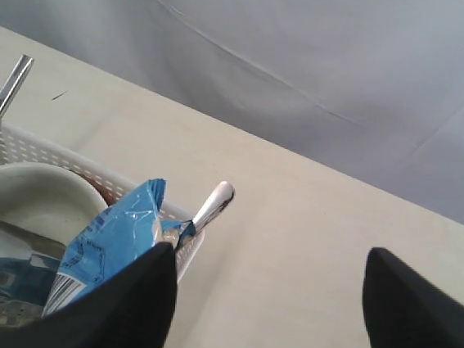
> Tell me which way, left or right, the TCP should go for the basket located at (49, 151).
Left.
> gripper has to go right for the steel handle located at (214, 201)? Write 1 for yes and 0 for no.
0
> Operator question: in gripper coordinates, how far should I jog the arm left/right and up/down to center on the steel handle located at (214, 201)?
0.036 metres left; 0.058 metres down.
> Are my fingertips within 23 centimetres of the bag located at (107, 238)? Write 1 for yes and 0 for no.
1
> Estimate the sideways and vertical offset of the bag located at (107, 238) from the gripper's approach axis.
0.085 metres left; 0.039 metres down.
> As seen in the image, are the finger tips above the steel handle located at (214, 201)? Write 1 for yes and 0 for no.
0.
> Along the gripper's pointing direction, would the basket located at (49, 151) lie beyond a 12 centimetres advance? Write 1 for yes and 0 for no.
1
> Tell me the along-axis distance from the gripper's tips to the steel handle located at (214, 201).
About 0.188 metres.
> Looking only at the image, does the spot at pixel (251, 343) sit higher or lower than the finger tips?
Lower.
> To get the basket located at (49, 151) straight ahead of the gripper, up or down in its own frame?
Down.
